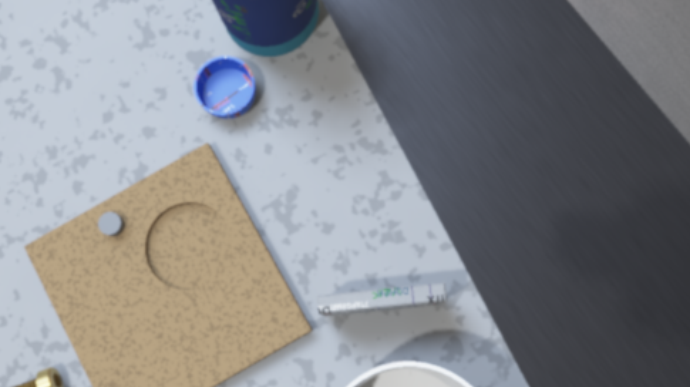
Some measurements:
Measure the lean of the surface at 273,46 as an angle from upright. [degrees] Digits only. 0
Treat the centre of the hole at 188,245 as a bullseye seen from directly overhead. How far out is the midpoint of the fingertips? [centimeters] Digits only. 12
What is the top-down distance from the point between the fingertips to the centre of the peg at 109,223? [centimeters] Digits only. 16
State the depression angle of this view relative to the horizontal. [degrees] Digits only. 79
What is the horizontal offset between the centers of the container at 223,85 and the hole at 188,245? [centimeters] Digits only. 9
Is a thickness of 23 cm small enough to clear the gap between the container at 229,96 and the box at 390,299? no
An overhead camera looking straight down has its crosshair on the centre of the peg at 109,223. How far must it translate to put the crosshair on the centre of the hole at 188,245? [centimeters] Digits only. 4
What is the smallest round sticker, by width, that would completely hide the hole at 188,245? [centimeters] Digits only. 5
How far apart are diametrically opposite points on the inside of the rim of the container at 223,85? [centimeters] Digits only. 3
